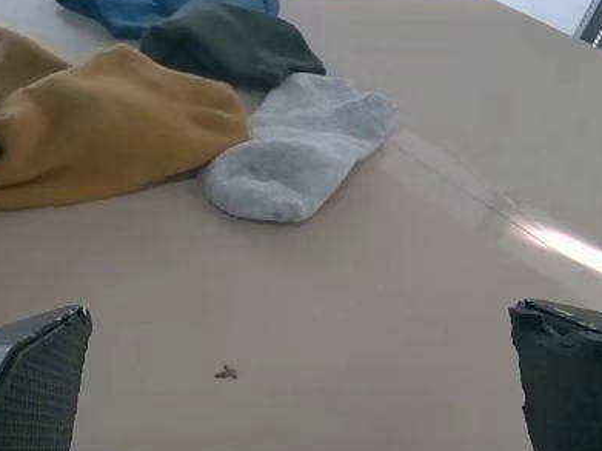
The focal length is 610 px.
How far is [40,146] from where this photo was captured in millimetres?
279

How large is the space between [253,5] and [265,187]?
0.721ft

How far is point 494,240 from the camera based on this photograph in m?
0.34

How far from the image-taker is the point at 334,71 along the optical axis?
46.8 centimetres

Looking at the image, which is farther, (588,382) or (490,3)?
(490,3)

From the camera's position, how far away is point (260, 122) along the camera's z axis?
0.38m

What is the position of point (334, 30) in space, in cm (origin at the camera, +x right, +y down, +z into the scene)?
(2.8, -16.7, 53.3)

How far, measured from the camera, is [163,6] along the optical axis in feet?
1.53

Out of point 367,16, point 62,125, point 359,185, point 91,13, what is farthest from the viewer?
point 367,16

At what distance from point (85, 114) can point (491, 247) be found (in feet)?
0.73

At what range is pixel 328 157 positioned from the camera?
1.085ft

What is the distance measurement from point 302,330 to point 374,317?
0.119 feet

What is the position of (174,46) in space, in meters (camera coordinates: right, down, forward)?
(-0.082, -0.115, 0.391)

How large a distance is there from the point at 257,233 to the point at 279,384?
92mm

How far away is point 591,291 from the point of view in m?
0.33

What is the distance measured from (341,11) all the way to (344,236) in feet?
1.09

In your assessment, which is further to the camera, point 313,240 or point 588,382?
point 313,240

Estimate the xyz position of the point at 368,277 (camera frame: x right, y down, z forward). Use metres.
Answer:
(0.032, 0.025, 0.293)

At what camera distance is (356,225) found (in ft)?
1.06

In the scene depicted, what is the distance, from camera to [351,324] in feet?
0.87

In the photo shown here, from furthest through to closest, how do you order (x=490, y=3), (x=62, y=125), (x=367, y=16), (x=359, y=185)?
(x=490, y=3) → (x=367, y=16) → (x=359, y=185) → (x=62, y=125)

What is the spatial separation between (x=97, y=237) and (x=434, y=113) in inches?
10.75

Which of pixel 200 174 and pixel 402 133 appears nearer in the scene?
pixel 200 174
